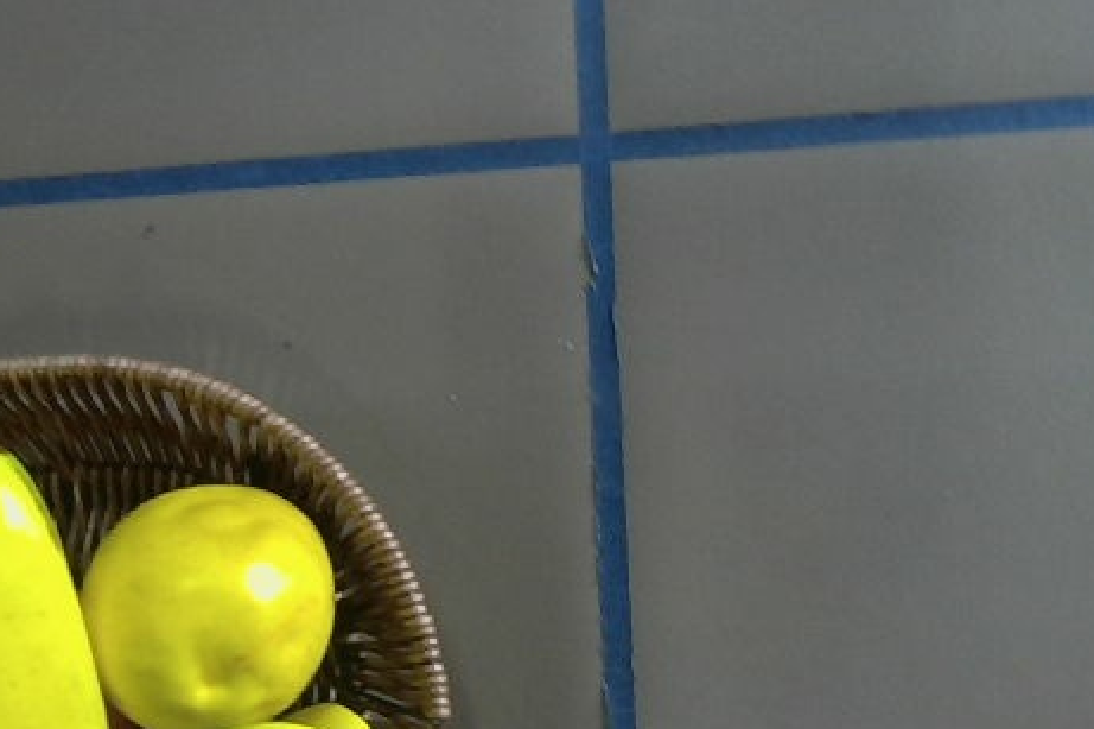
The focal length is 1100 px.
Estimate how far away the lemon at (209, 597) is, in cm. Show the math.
Real span ≈ 6.9 cm
Edges: (180, 491), (243, 722)
Span in the image = √((243 - 180)² + (722 - 491)²) = 239 px
Distance from the camera = focal length · real span / span in the image = 1100 · 6.9 / 239 = 31.8 cm
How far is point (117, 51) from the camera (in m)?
0.391
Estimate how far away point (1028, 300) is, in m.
0.350
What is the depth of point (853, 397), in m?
0.356
